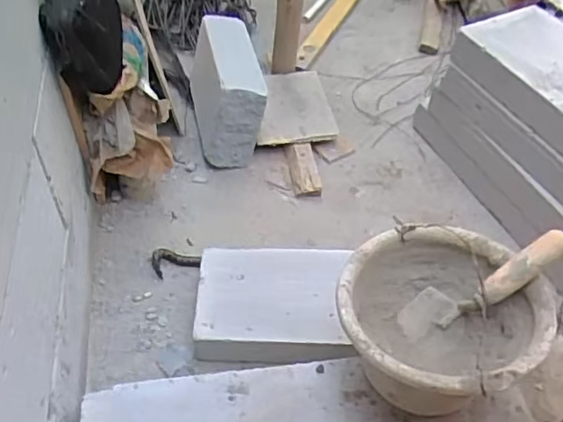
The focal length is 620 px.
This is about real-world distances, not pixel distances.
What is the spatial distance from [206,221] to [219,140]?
202mm

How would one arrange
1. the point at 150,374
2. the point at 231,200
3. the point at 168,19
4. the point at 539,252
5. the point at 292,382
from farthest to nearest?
the point at 168,19 > the point at 231,200 > the point at 150,374 > the point at 292,382 > the point at 539,252

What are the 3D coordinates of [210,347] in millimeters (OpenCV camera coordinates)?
(-126, 240, 1078)

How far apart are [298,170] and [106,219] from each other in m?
0.45

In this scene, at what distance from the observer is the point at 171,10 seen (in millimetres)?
2012

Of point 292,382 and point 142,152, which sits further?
point 142,152

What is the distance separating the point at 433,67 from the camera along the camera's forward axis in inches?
69.17

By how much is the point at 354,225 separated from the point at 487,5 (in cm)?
94.6

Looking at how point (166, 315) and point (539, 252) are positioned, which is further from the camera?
point (166, 315)

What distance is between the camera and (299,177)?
4.670ft

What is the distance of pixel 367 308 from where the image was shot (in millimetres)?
868

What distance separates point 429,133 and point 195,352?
0.77 meters

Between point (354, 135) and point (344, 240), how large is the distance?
12.82 inches

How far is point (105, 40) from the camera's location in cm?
107.3

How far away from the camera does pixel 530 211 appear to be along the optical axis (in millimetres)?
1192

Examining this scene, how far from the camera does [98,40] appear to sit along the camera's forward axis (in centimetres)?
105.5

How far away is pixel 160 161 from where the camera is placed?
1276 millimetres

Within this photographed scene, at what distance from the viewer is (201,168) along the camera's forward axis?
1.46 metres

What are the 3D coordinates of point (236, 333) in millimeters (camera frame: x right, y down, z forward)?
(-78, 211, 1060)

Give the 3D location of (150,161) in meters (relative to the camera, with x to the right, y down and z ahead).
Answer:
(-0.273, -0.102, 1.273)

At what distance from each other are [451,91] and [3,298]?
1043 mm

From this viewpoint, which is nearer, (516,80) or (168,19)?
(516,80)

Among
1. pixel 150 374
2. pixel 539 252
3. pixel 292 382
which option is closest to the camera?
pixel 539 252
